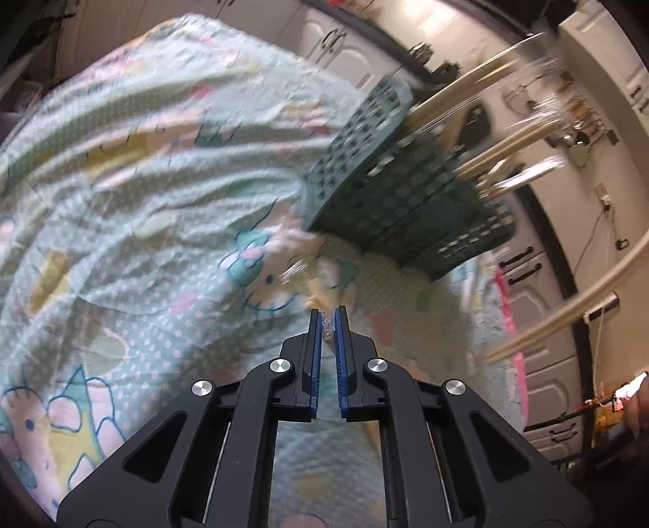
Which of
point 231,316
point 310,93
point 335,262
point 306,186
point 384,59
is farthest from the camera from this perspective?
point 384,59

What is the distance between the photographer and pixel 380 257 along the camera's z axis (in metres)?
0.227

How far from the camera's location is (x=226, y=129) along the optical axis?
184mm

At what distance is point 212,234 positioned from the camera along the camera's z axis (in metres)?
0.140

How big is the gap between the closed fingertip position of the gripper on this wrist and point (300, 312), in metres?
0.025

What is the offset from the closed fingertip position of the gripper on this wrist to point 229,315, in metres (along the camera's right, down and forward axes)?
(-0.048, -0.006, -0.012)

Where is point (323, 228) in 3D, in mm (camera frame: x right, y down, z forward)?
(-1, -23, 190)

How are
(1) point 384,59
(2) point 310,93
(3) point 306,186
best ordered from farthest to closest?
(1) point 384,59 > (2) point 310,93 > (3) point 306,186

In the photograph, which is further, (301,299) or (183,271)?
(301,299)

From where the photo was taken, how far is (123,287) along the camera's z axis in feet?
0.314

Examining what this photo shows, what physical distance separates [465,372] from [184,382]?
26.9 cm

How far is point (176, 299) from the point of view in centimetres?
11.0

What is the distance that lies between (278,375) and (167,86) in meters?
0.261

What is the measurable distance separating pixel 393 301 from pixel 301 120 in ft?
0.727

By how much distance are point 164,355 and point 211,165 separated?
5.28 inches

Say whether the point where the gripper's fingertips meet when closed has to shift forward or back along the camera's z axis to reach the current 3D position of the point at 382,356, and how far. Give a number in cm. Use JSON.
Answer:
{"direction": "forward", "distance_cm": 4.2}

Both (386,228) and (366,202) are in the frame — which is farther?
(386,228)

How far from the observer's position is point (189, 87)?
18.2 centimetres

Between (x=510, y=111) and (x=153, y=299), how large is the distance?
1.434 metres

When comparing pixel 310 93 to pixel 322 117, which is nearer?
pixel 322 117

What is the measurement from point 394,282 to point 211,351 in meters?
0.168

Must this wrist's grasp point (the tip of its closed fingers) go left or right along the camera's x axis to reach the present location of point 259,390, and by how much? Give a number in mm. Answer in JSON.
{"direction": "left", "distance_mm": 18}

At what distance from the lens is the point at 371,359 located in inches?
3.32

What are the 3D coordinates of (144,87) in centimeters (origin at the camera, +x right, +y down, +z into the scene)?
(-16.8, -16.0, 14.6)

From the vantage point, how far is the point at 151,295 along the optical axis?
0.104m

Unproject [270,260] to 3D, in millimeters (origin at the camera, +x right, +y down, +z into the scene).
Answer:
(-32, 1, 147)

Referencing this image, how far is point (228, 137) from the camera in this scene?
0.601ft
